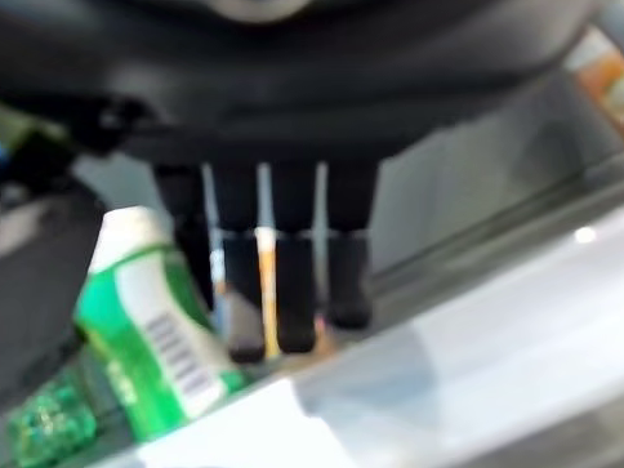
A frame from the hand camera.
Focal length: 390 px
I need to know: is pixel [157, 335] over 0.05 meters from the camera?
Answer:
Yes
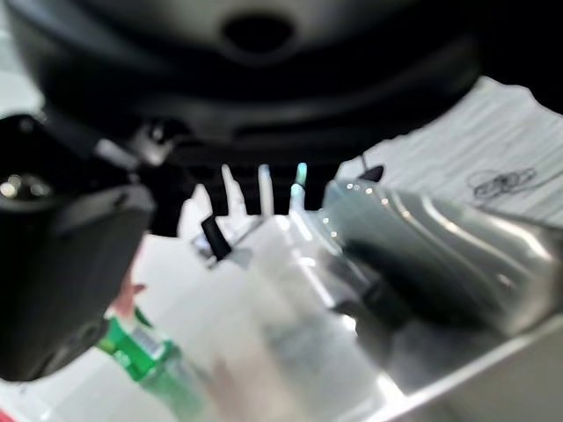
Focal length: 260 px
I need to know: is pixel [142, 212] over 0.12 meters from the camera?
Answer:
No
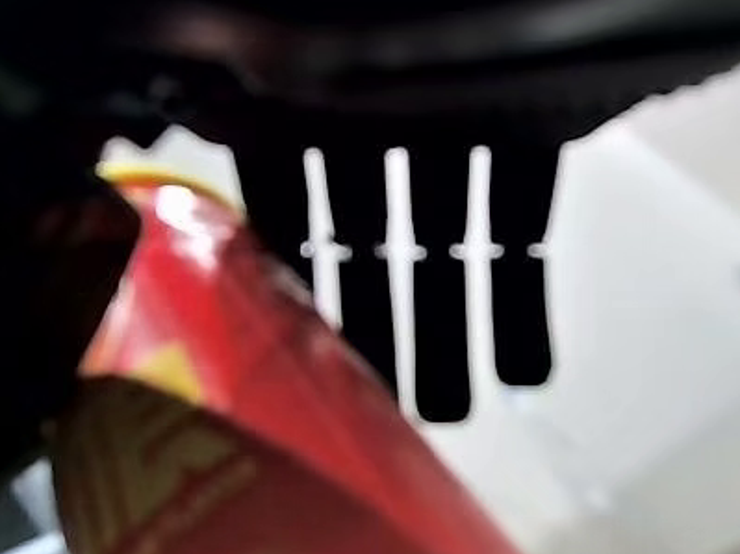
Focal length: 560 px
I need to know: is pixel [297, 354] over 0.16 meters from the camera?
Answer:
No
